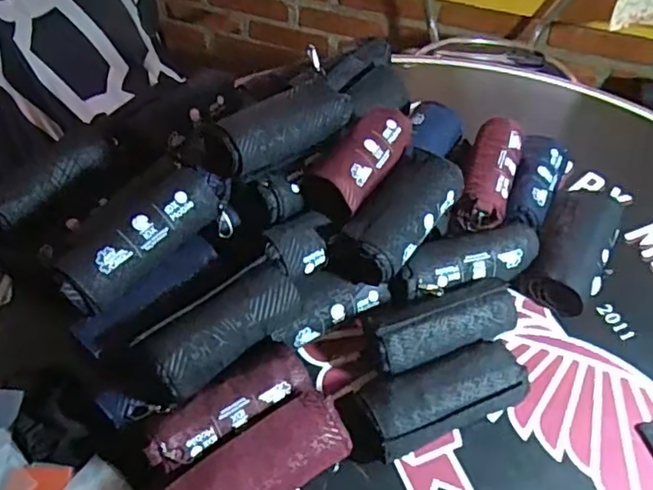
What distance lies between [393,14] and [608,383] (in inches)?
41.89

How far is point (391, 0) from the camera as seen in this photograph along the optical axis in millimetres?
1381

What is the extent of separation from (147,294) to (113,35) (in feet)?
3.257

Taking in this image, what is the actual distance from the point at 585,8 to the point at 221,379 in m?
1.124

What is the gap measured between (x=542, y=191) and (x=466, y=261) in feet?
0.491

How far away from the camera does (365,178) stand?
1.882 feet

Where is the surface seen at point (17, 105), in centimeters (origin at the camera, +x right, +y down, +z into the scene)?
(-62.1, -28.1, 119.5)

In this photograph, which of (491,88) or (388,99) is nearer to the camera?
(388,99)

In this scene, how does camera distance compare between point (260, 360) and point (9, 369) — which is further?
point (9, 369)

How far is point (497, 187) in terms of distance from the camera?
0.633m

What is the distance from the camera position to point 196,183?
549mm

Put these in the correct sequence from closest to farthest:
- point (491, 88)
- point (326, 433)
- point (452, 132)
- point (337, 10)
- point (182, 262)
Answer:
point (326, 433) → point (182, 262) → point (452, 132) → point (491, 88) → point (337, 10)

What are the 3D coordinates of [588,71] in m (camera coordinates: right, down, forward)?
(0.570, -0.378, 1.296)

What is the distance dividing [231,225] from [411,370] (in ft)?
0.723

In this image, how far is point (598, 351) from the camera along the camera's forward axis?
0.609 m

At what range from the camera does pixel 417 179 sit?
59.5cm

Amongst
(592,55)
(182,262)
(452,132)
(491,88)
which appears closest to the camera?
(182,262)

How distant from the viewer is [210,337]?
0.483 m

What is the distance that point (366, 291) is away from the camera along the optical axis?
0.597m

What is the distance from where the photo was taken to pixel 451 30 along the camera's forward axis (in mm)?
1273

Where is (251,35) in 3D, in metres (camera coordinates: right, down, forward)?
(-0.197, -0.552, 1.568)

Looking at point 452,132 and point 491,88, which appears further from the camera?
point 491,88

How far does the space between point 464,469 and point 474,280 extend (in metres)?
0.179
